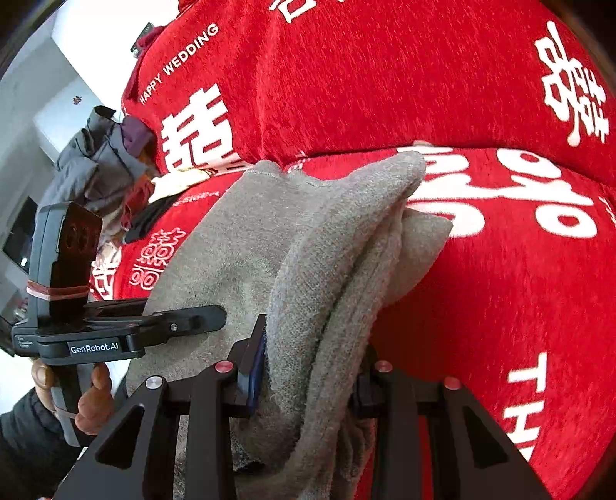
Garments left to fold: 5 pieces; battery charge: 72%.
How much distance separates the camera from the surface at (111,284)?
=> ~574 millimetres.
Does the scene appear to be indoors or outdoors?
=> The scene appears to be indoors.
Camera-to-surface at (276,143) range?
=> ~461 millimetres.
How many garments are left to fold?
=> There are 5 pieces left to fold.
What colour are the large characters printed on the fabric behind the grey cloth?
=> White
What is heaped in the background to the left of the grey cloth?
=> A pile of clothes
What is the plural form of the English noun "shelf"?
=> The plural is "shelves"
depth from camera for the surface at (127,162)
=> ~607 millimetres.
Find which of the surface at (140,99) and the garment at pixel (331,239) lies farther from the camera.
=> The surface at (140,99).
